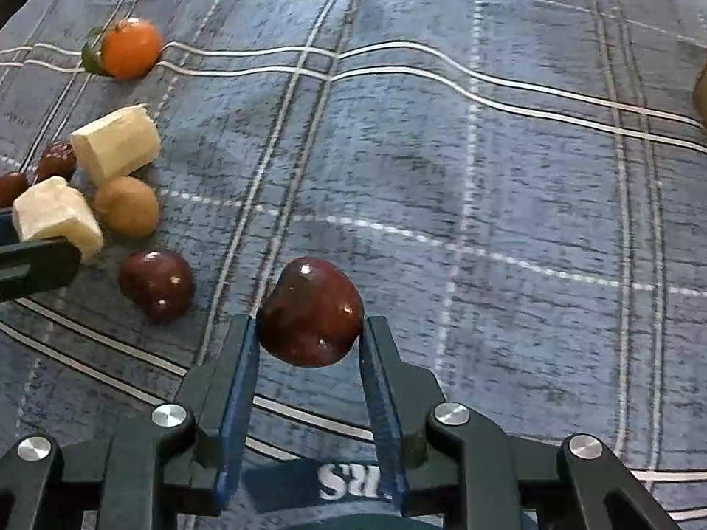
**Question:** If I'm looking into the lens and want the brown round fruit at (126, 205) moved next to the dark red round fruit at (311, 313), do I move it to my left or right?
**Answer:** left

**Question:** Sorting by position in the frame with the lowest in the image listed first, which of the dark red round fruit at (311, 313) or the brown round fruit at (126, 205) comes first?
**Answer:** the dark red round fruit

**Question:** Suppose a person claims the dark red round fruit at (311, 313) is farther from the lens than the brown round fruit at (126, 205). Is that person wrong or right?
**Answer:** wrong

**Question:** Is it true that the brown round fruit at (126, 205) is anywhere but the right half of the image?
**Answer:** yes

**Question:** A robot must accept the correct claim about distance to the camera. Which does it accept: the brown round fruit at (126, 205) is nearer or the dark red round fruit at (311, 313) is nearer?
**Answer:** the dark red round fruit is nearer

